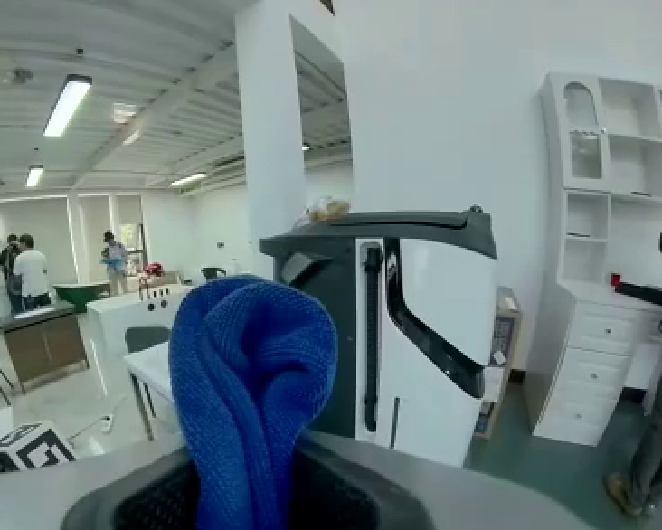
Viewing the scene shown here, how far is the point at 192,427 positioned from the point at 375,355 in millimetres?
712

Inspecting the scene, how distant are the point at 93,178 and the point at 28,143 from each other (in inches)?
66.95

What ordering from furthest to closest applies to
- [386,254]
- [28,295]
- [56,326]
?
1. [28,295]
2. [56,326]
3. [386,254]

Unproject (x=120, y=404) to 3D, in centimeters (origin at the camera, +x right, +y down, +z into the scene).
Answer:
(-164.3, 112.8, 157.7)

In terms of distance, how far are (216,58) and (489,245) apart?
2.476m

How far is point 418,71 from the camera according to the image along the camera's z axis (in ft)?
5.818

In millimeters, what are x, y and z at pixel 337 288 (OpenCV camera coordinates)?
(18, 63, 751)

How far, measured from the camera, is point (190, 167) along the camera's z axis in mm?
4120

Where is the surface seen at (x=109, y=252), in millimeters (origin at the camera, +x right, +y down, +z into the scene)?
(-3401, -281, 3345)

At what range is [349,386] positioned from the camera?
0.757 meters

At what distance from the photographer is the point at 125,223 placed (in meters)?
3.910

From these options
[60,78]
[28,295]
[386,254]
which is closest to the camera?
[386,254]

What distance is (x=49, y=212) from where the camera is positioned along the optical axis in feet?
10.310

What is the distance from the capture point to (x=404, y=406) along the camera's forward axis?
705 mm

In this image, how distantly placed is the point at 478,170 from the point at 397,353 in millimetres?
1524

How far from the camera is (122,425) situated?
4.390ft

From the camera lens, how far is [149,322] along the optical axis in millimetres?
2823

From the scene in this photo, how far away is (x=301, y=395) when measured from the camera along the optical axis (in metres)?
0.089

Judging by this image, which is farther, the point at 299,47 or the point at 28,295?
the point at 28,295

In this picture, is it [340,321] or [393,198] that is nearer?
[340,321]

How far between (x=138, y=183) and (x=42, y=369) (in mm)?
3601

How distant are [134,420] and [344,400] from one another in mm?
1740

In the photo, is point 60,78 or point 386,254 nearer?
point 386,254
